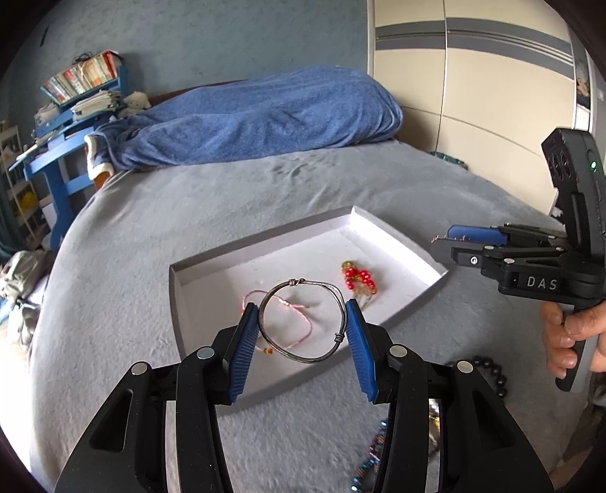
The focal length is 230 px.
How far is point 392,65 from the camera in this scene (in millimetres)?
1309

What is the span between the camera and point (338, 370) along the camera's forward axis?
19.4cm

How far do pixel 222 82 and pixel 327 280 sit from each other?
161.9cm

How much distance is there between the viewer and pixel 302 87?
90.2 cm

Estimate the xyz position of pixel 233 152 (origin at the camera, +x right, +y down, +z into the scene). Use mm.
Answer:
(-261, -369, 794)

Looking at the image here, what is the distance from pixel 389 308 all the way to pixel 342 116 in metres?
0.859

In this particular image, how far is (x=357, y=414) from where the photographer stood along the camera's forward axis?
158 millimetres

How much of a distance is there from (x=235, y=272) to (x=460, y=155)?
59.39 inches

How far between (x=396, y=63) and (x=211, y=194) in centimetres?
178.2

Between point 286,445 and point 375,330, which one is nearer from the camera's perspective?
point 375,330

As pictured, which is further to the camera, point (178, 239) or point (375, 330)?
point (178, 239)

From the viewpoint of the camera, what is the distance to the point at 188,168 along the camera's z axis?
2.353ft

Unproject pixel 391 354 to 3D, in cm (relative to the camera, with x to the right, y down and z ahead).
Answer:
(3.1, 3.6, 7.2)

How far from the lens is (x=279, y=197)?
48.3 cm

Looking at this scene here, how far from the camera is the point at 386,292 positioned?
26.8 cm

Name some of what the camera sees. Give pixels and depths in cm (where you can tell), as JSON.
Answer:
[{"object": "black bead bracelet", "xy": [496, 375]}, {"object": "folded blue blanket", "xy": [264, 117], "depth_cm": 80.1}, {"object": "white tray", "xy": [398, 235], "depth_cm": 30.7}, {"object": "silver wire bangle", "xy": [264, 322]}]

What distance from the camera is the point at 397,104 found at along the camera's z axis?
88.9 centimetres

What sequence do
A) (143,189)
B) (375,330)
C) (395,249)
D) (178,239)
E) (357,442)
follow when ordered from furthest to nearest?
(143,189)
(178,239)
(395,249)
(357,442)
(375,330)
